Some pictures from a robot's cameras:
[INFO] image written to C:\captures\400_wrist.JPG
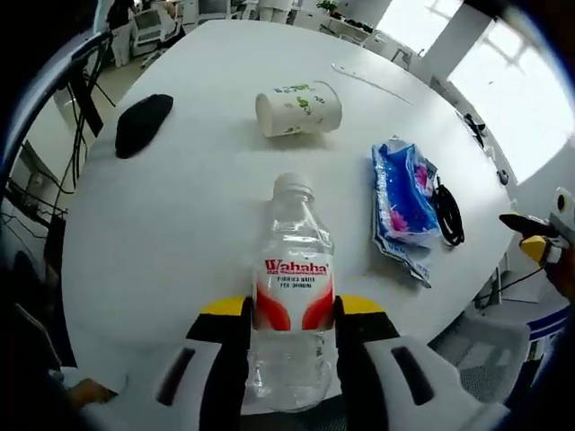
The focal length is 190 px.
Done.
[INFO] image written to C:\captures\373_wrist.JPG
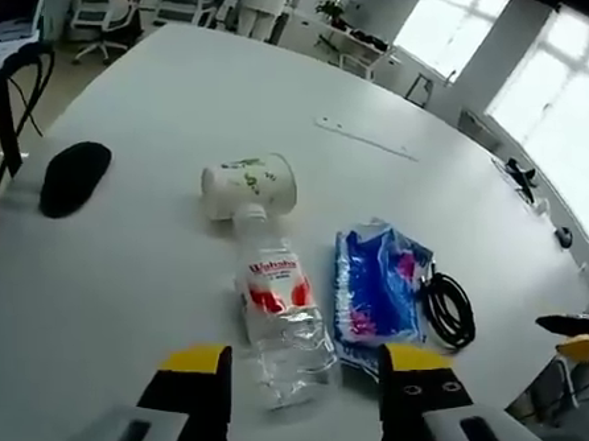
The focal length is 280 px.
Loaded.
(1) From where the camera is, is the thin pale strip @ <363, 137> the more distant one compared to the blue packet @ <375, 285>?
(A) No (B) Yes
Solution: B
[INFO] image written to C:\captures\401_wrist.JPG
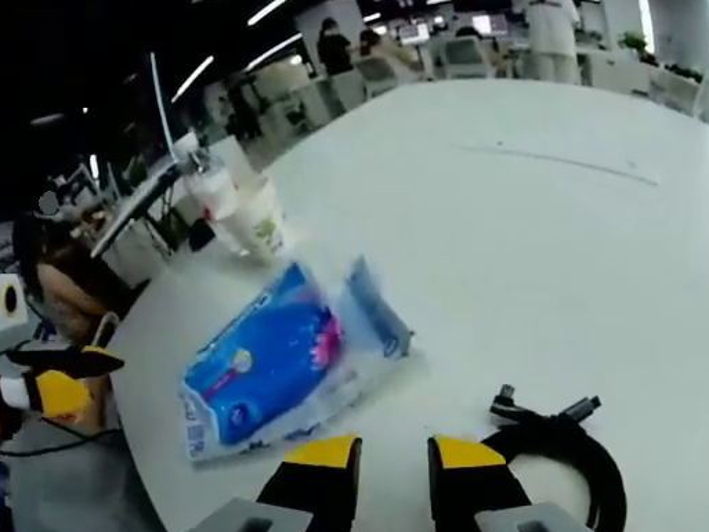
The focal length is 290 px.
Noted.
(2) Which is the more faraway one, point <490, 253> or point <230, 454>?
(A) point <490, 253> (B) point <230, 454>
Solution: A
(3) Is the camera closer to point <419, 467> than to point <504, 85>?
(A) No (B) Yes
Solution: B
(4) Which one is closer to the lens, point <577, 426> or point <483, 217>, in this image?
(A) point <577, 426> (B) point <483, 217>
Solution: A
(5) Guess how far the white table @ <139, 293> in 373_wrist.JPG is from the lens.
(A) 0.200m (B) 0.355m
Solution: A
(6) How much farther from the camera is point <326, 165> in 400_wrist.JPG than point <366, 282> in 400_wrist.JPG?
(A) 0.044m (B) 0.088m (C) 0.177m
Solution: A
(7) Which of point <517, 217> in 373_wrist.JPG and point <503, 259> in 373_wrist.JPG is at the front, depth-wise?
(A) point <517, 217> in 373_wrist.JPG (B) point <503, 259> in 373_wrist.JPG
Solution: B
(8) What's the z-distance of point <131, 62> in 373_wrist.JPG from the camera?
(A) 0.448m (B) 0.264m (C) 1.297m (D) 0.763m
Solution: A
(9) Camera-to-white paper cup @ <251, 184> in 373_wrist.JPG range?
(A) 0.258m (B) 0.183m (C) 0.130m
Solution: A
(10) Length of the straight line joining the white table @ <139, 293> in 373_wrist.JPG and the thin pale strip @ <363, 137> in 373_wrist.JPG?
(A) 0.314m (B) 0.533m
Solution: B
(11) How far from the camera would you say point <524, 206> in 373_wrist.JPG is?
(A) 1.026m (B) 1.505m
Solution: A
